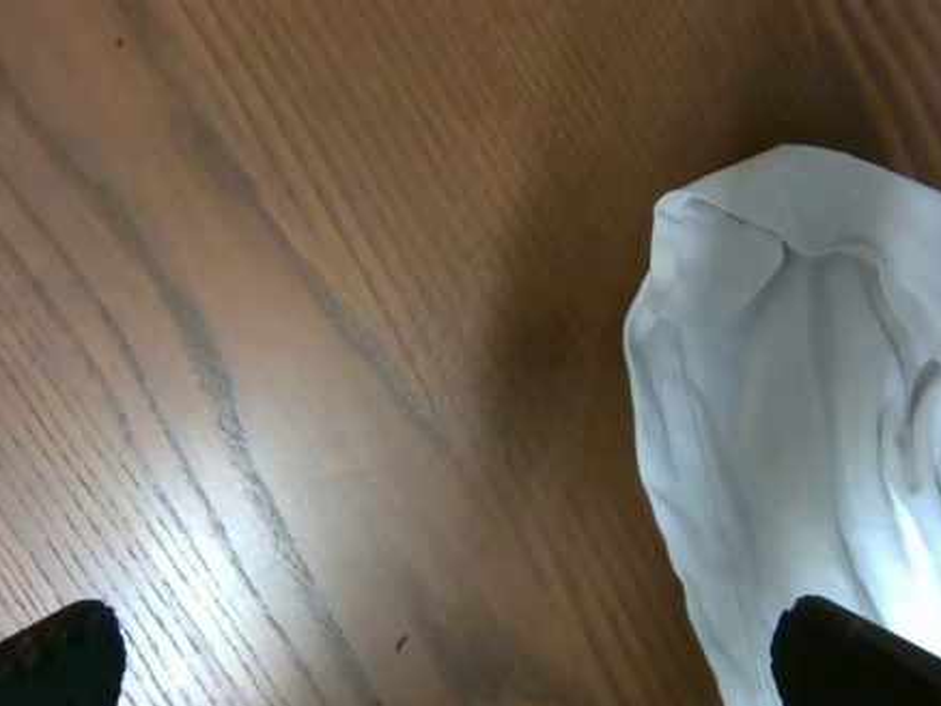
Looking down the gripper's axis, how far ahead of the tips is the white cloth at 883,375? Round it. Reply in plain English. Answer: The approach-axis offset between the TCP and the white cloth at 883,375 is 15cm.
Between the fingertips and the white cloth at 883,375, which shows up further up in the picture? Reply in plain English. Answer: In the picture, the white cloth at 883,375 appears further up.
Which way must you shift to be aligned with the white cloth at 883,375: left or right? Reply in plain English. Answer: To center on the white cloth at 883,375, the arm must translate right.
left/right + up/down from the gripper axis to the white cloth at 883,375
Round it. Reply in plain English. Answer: The in-plane displacement from the gripper axis to the white cloth at 883,375 amounts to 15cm right and 3cm down.
